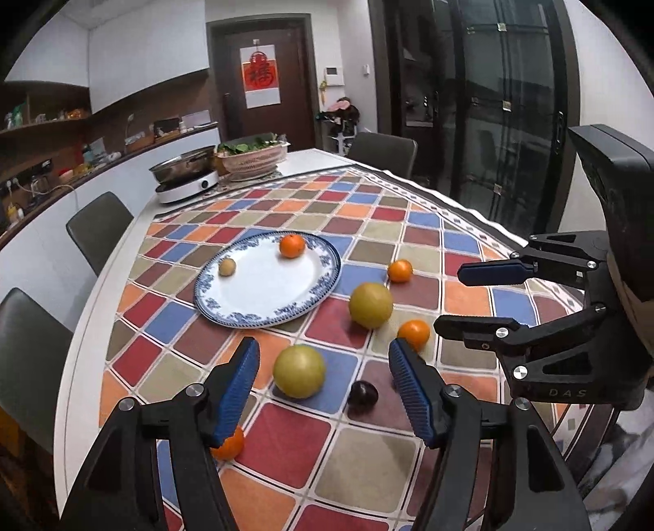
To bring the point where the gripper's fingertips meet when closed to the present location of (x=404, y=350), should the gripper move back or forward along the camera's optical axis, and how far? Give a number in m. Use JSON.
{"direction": "back", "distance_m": 0.026}

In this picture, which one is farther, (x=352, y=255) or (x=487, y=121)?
(x=487, y=121)

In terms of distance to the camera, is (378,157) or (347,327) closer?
(347,327)

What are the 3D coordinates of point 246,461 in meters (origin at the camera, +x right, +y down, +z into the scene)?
(-0.066, 0.157, 0.165)

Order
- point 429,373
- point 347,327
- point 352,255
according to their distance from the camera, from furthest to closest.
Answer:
point 352,255
point 347,327
point 429,373

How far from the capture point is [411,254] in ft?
1.25

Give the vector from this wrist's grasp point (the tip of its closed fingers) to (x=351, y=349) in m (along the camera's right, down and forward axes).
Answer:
(0.029, 0.040, 0.124)

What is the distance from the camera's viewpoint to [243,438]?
0.560 ft

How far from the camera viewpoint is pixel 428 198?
1.865ft

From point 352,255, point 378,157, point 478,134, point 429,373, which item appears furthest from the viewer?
point 478,134

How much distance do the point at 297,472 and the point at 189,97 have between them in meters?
2.41

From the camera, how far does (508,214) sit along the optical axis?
1121 millimetres

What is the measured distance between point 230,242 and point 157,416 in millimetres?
434

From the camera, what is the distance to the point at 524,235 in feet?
3.48

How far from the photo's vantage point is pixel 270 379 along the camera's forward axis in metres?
0.23

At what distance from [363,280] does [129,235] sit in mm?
699

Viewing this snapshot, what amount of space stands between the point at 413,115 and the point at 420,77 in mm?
508

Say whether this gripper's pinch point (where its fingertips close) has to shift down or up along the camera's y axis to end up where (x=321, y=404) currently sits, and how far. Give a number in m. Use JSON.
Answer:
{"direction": "down", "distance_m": 0.081}

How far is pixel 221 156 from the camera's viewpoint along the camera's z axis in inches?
29.73

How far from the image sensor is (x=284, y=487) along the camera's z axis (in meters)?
0.15

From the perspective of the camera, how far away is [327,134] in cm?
216.1

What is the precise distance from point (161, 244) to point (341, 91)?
235.6 centimetres

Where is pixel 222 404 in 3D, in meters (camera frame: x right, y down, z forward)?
(-0.035, 0.044, 0.073)

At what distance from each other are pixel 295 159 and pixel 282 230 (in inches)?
27.55

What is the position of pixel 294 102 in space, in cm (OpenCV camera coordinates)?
(-29.9, -174.0, 203.8)

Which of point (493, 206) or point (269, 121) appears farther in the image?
point (269, 121)

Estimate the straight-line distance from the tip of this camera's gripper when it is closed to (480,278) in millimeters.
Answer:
122
